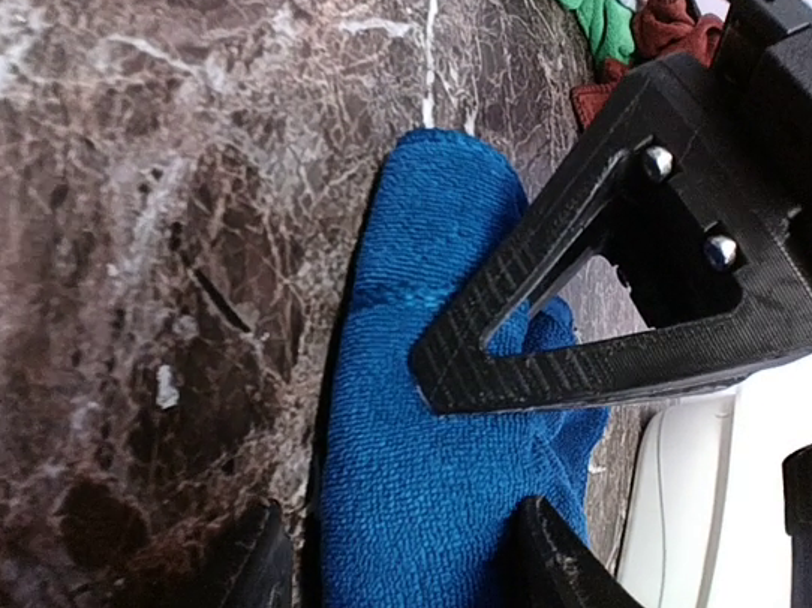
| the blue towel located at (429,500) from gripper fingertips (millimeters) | 10 |
